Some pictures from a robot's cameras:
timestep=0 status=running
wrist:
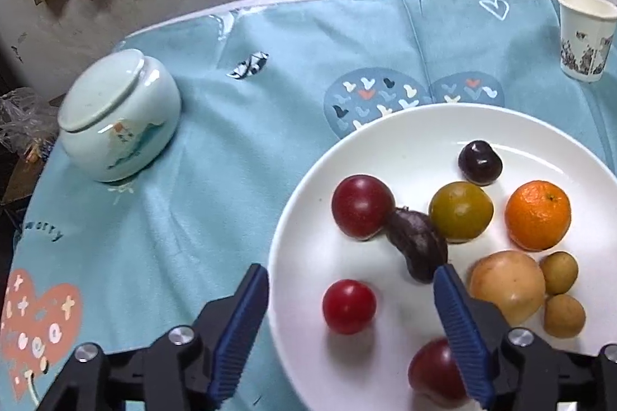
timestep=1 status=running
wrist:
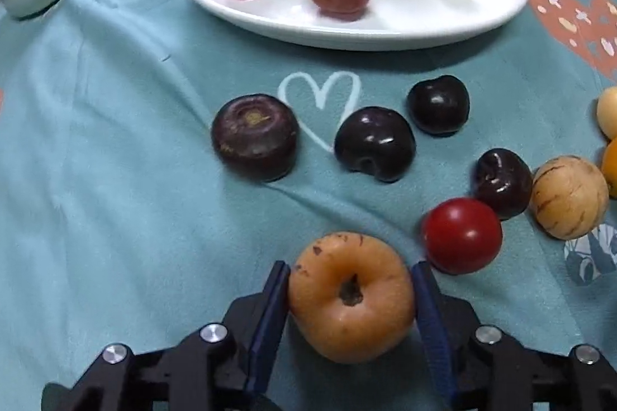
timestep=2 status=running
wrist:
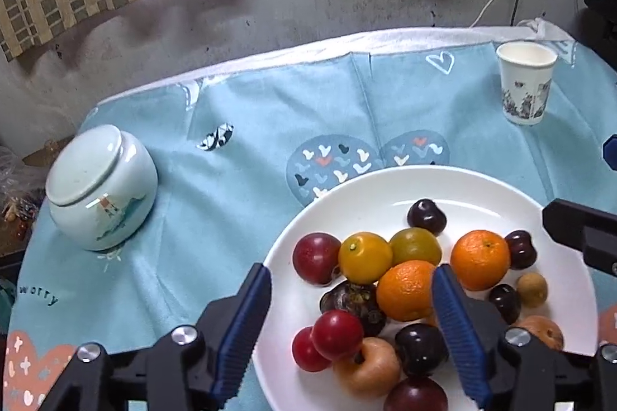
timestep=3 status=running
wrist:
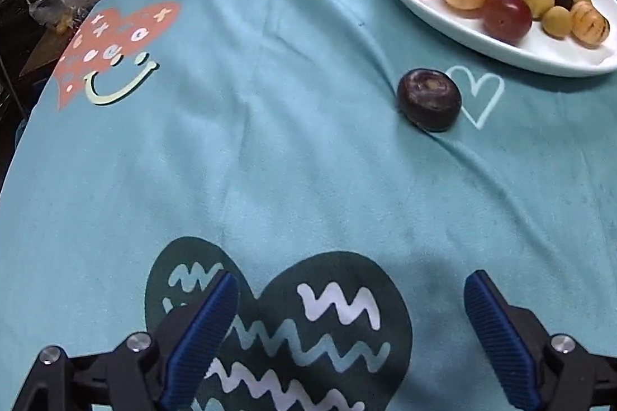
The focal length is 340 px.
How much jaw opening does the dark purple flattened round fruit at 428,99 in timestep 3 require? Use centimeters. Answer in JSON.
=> {"value_cm": 4.1}
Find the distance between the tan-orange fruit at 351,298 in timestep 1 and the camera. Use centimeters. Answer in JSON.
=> {"value_cm": 10.8}
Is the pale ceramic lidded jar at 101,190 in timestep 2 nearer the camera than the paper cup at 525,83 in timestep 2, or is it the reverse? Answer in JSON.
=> {"value": "pale ceramic lidded jar"}
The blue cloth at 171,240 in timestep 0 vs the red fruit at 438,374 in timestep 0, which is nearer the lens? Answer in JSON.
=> {"value": "red fruit"}
